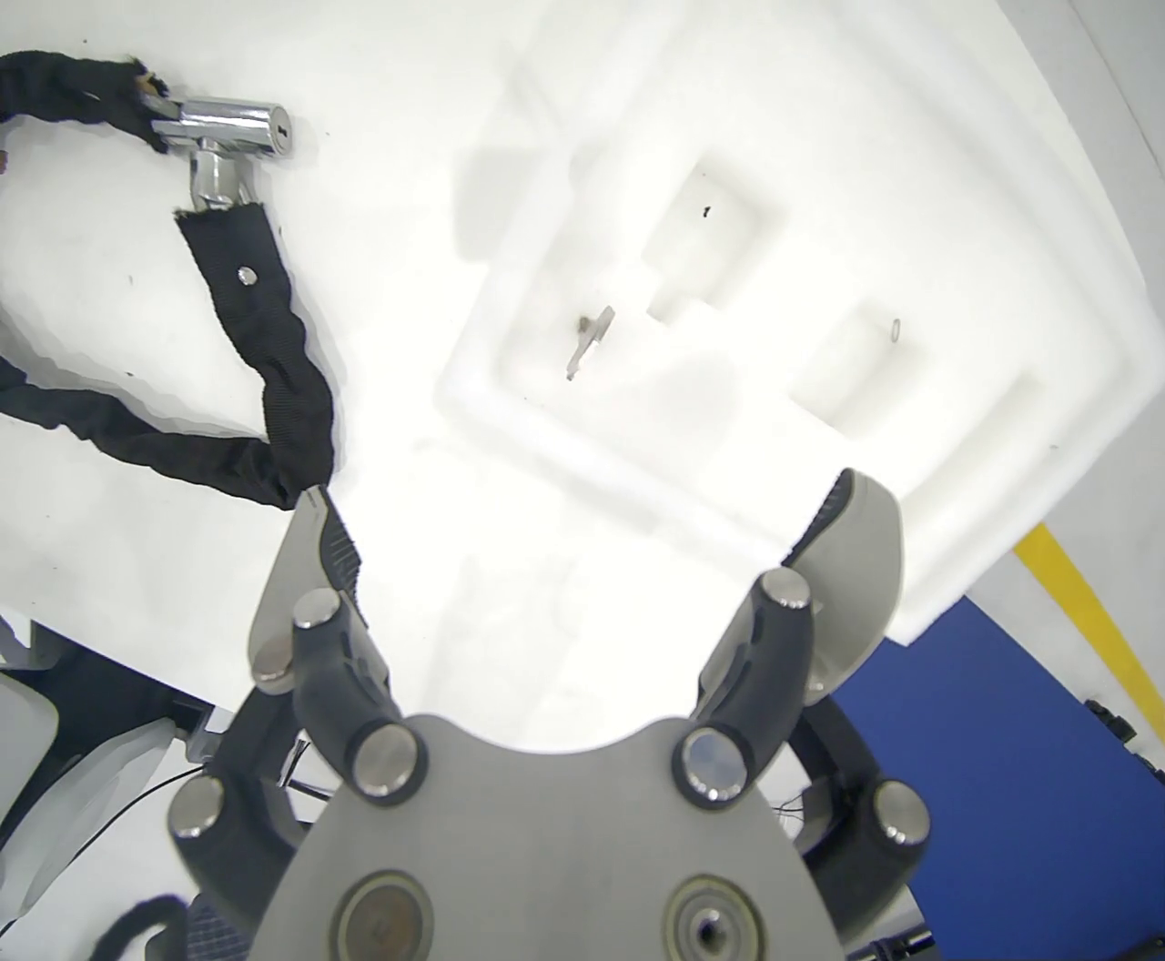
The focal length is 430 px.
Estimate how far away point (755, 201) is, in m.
0.143
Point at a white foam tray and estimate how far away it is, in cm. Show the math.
Position in the image: (839, 255)
Opposite edges: (698, 541), (971, 61)
Size in pixels = √((971 − 698)² + (541 − 61)²) = 552 px
Real size ≈ 19.8 cm
Depth = focal length × real size / size in pixels = 430 × 19.8 / 552 = 15.4 cm
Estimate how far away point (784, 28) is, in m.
0.118
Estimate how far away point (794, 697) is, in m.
0.068
